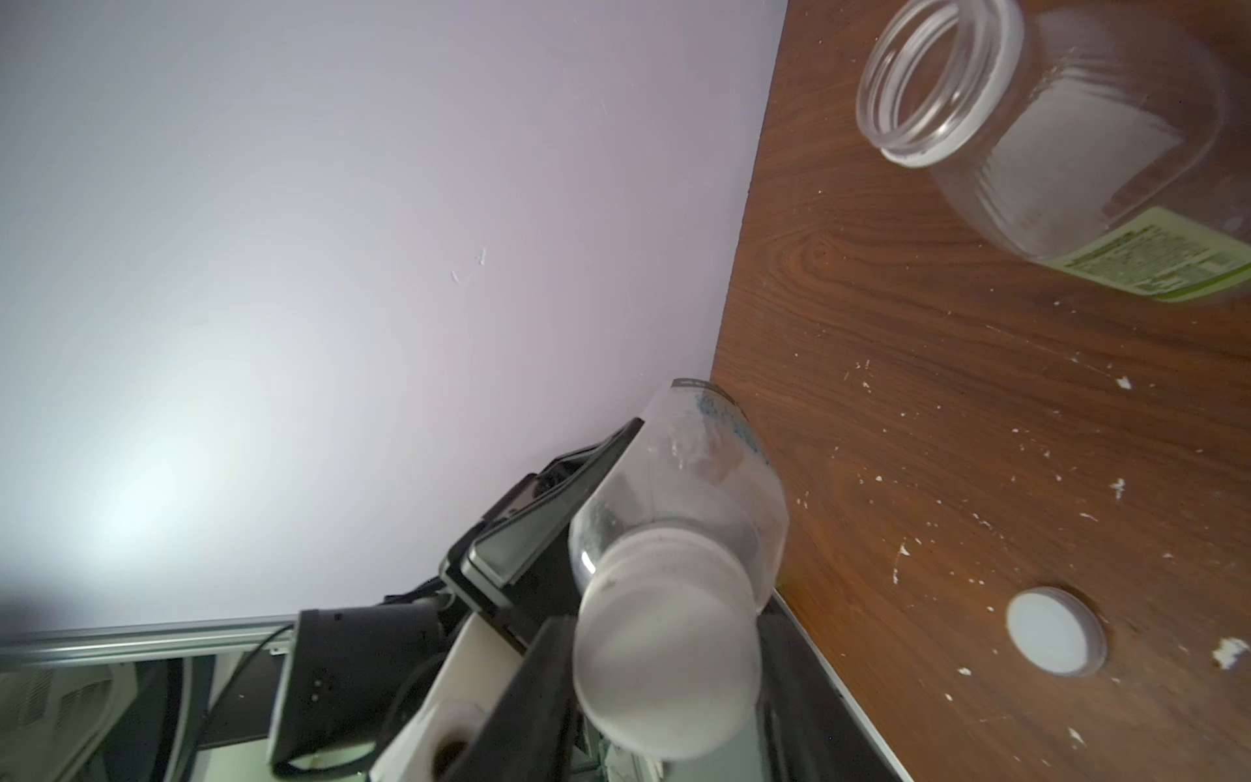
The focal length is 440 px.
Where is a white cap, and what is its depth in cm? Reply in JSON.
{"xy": [666, 642], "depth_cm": 8.4}
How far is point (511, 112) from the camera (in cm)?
51.7
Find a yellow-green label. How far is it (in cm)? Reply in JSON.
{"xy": [1166, 259], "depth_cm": 15.8}
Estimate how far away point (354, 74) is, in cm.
46.3
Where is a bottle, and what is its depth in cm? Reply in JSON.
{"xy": [1070, 118], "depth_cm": 12.2}
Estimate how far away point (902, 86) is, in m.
0.133
